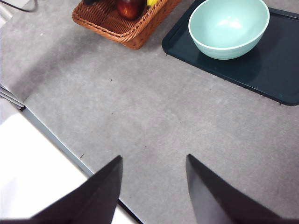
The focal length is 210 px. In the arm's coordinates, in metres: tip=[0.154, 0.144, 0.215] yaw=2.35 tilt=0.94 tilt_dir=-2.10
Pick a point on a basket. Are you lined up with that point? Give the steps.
Basket: at (121, 25)
Going straight down, the gripper lands at: (201, 202)
Gap right in the image: about -0.135 m
Gap up in the image: about 0.371 m
Image right, in the arm's axes = (cos(yaw), sin(yaw)) = (cos(2.35), sin(2.35)) = (-0.703, 0.711)
Image up, in the arm's axes = (-sin(yaw), cos(yaw)) = (-0.711, -0.703)
Move = gap right * image right + gap up * image up = -0.135 * (-0.703, 0.711) + 0.371 * (-0.711, -0.703) = (-0.169, -0.357) m
Goal = tip + move = (0.154, 0.144) + (-0.169, -0.357) = (-0.015, -0.213) m
Length of the move = sqrt((-0.169)^2 + (-0.357)^2) = 0.395 m
Lined up (within 0.02 m)? 0.395 >= 0.02, so no
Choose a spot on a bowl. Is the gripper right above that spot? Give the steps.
Bowl: at (228, 25)
Going straight down, the gripper lands at: (201, 202)
Gap right in the image: about 0.084 m
Gap up in the image: about 0.293 m
Image right, in the arm's axes = (cos(yaw), sin(yaw)) = (cos(2.35), sin(2.35)) = (-0.703, 0.711)
Image up, in the arm's axes = (-sin(yaw), cos(yaw)) = (-0.711, -0.703)
Move = gap right * image right + gap up * image up = 0.084 * (-0.703, 0.711) + 0.293 * (-0.711, -0.703) = (-0.267, -0.146) m
Goal = tip + move = (0.154, 0.144) + (-0.267, -0.146) = (-0.113, -0.002) m
Length of the move = sqrt((-0.267)^2 + (-0.146)^2) = 0.304 m
Lined up (within 0.02 m)? 0.304 >= 0.02, so no
